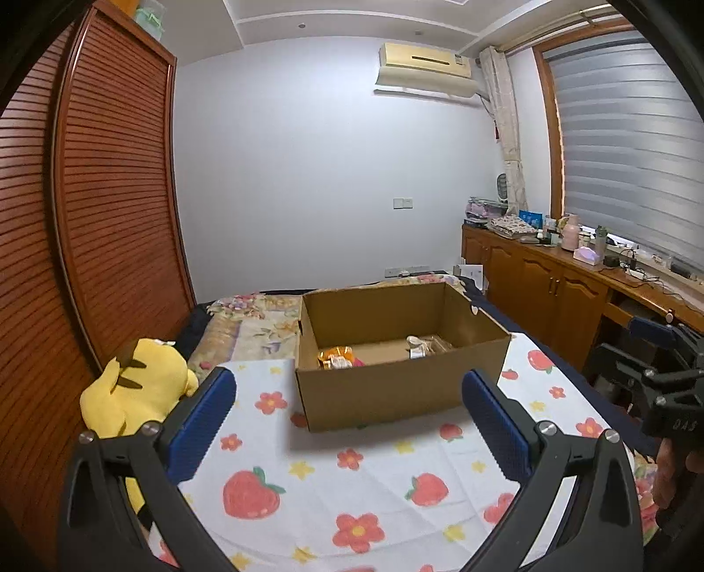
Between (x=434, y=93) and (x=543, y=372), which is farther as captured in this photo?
(x=434, y=93)

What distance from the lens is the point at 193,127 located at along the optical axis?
163.9 centimetres

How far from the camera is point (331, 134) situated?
1.871 metres

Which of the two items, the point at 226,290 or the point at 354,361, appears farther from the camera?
the point at 226,290

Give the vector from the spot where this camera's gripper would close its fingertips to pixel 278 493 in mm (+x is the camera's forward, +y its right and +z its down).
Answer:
(124, -87, 212)

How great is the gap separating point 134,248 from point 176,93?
6.085ft

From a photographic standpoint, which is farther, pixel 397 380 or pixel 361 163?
pixel 361 163

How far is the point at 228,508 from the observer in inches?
8.77

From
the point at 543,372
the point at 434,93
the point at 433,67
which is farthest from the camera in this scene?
the point at 434,93

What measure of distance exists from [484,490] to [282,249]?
7.038 ft

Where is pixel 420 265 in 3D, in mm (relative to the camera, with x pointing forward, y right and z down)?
(2411, 644, -245)

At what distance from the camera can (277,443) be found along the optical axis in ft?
1.091

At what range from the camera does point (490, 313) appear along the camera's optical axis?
3.975 ft

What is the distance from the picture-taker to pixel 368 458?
30.9 centimetres

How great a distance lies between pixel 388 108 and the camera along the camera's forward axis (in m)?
1.840

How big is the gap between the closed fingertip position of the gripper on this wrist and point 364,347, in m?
0.438

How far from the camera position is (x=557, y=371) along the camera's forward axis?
40.7cm

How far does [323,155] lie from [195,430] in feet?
7.129

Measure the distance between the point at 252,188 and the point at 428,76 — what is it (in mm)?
1696

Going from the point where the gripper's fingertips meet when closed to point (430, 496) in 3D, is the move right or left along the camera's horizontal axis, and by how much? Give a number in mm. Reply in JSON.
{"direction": "right", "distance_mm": 97}

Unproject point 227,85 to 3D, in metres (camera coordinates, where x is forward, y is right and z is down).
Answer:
(1.553, -0.995, -1.681)

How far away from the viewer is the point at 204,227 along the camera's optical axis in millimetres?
1977

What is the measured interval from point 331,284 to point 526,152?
2.076 metres

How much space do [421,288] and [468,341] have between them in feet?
0.492

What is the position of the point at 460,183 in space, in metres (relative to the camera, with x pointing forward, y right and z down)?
(2.161, 1.004, -0.983)

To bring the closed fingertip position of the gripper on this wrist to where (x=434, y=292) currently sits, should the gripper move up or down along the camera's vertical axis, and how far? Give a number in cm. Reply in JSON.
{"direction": "up", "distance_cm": 3.4}

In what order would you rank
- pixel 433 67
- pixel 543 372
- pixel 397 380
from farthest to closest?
pixel 433 67 > pixel 543 372 > pixel 397 380
